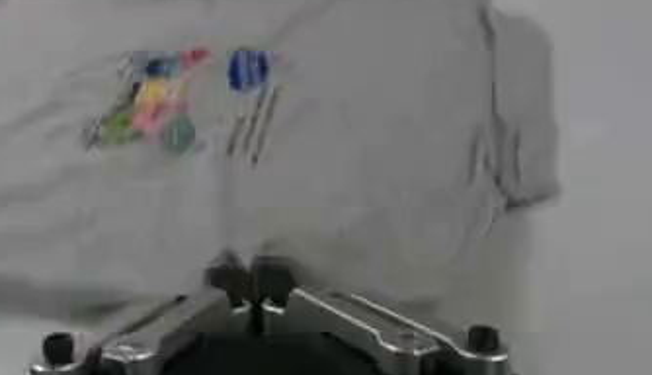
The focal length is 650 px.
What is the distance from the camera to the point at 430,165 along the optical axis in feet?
1.417

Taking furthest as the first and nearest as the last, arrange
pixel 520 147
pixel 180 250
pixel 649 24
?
pixel 649 24 → pixel 520 147 → pixel 180 250

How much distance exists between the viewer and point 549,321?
345 mm

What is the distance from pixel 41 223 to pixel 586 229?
34.2 cm

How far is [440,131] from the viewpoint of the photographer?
46.1cm

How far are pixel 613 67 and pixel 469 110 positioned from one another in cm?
13.7

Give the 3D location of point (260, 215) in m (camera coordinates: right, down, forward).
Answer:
(-0.042, 0.017, 0.406)

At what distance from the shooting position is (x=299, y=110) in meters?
0.501

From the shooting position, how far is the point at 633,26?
581mm

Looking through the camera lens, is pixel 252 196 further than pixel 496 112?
No

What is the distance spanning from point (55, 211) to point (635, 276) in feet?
1.161

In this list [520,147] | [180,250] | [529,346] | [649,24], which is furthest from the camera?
[649,24]

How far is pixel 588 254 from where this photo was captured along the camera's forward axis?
1.245 ft

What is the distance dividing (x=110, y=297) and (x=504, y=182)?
0.825 ft

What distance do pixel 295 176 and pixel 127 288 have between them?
0.132 metres

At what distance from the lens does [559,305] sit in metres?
0.352

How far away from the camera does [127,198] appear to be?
436 mm

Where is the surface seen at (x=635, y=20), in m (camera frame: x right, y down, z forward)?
(0.264, -0.145, 0.591)

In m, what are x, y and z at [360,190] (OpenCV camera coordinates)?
(0.020, 0.001, 0.417)

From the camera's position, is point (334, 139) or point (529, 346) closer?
point (529, 346)

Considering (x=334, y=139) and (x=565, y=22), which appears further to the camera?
(x=565, y=22)

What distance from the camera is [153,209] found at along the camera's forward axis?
0.425 meters

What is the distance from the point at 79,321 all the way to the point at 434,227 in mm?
212
